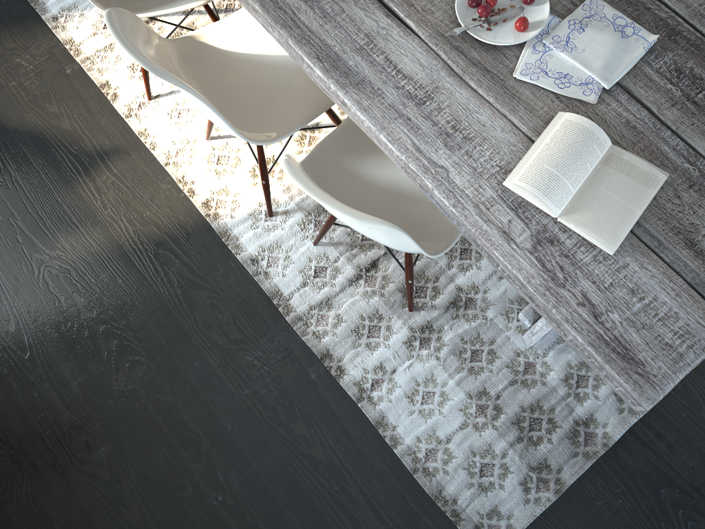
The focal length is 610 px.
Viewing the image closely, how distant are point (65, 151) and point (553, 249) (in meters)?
1.80

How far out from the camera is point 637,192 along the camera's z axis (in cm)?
118

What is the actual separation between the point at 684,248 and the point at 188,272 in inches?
57.7

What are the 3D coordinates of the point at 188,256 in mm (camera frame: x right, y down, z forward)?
(-550, -27, 2053)

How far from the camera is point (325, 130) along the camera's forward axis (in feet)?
7.14

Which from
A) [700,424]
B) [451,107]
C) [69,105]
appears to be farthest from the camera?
[69,105]

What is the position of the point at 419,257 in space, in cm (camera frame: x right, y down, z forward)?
(22, -2, 200)

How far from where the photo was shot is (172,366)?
1937mm

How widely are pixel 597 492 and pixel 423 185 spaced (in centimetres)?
111

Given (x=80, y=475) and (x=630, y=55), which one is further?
(x=80, y=475)

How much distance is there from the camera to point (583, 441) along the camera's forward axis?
1.80m

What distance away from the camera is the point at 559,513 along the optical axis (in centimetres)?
175

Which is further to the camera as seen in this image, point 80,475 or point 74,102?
point 74,102

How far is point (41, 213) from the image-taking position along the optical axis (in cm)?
213

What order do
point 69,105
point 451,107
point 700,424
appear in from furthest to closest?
point 69,105 → point 700,424 → point 451,107

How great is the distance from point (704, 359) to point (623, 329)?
951mm

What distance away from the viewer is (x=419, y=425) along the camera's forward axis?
1.84 m

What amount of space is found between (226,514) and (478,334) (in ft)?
3.05

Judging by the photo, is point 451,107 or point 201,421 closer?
point 451,107

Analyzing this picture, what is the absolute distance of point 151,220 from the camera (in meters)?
2.10

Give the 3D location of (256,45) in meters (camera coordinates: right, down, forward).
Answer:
(-0.29, -0.65, 1.82)

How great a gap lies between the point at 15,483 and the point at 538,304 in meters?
1.64

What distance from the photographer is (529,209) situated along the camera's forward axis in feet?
3.96
